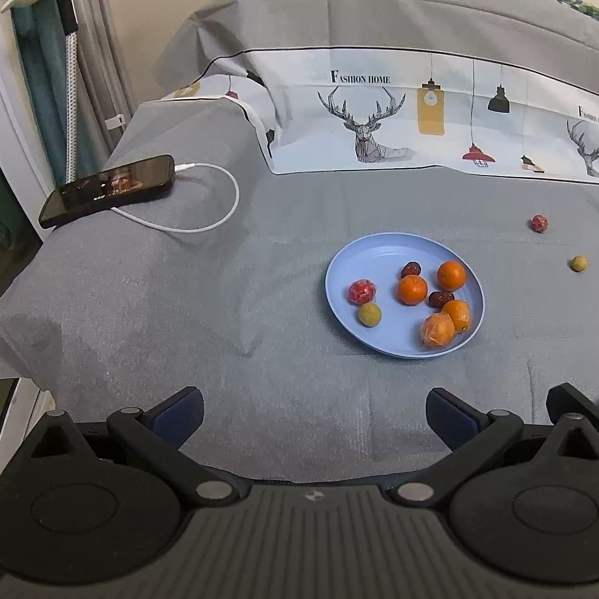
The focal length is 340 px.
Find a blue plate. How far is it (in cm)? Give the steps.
Pixel: (379, 256)
Edge pixels: (332, 259), (476, 331)
Span in pixels = √((476 - 332)² + (331 - 259)²) = 161 px
Real span ≈ 19.7 cm
Distance from the camera = focal length × real span / span in pixels = 340 × 19.7 / 161 = 41.6 cm
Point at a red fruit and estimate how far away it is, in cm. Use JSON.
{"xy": [361, 292], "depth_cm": 39.4}
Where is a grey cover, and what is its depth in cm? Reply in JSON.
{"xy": [120, 313], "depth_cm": 24.3}
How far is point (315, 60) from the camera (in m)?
0.571
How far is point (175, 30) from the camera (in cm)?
66.1
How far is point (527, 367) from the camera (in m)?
0.350
